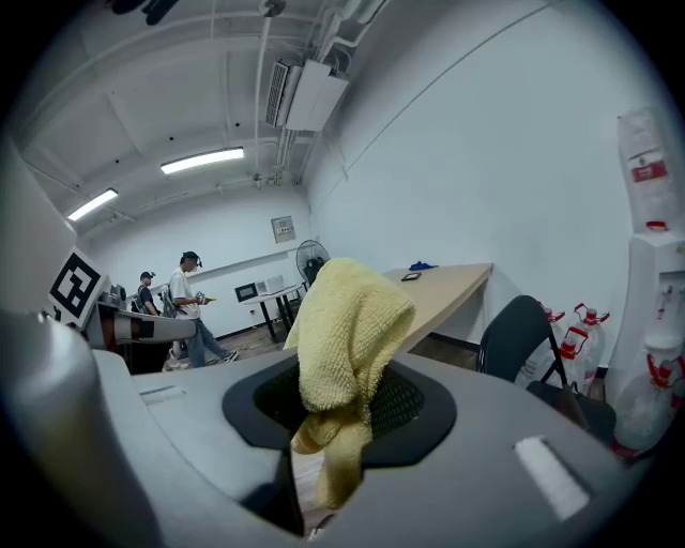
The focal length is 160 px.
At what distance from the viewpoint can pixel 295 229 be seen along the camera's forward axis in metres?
3.50

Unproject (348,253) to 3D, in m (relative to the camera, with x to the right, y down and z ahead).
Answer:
(0.088, -0.244, 2.530)

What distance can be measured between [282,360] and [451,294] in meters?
0.73

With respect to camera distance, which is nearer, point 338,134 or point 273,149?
point 338,134

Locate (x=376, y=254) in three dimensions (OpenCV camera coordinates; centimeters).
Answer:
(40.5, -17.5, 192.9)

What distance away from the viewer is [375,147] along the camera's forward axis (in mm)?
1420

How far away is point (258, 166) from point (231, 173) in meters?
0.56

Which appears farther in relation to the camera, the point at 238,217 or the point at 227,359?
the point at 238,217

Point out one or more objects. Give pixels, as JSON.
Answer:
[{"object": "cloth", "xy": [346, 340]}]

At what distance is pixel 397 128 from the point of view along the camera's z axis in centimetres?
111.9

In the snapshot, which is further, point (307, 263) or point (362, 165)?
point (307, 263)

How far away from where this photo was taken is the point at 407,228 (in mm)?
1409

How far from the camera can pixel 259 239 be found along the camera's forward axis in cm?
317.6

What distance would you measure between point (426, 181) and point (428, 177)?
0.04 metres

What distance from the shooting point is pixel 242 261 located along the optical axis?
3.05m

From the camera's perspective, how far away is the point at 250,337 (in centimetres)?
265.8

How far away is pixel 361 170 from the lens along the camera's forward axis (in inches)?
68.22

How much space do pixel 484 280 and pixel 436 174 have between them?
0.83m
